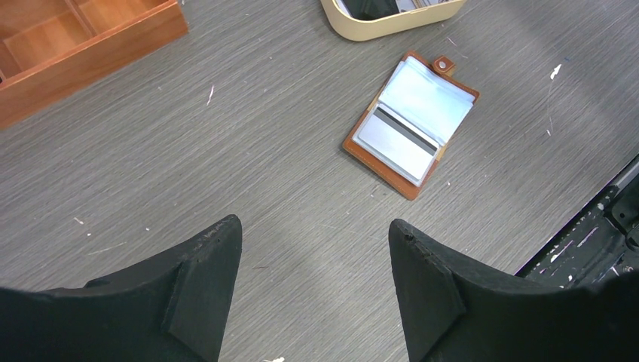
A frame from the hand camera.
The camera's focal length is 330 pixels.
1. Please say whether the card holder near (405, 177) lies to the right of the robot's hand.
1) Yes 2) No
1) Yes
